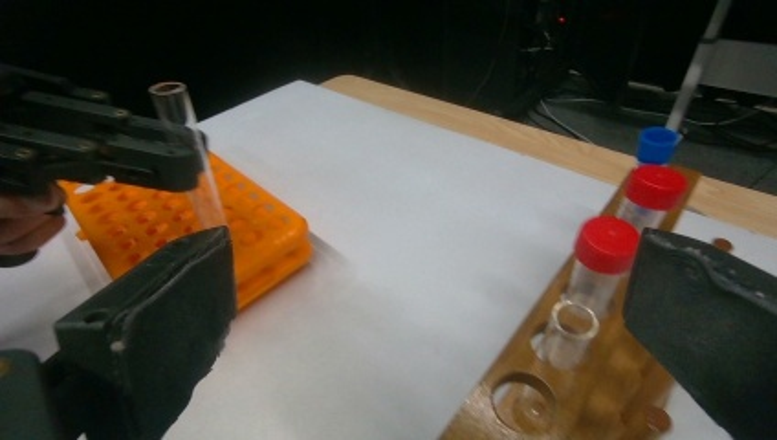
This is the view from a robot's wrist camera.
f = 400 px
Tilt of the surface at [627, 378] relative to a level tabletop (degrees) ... 2
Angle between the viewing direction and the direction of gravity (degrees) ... 50
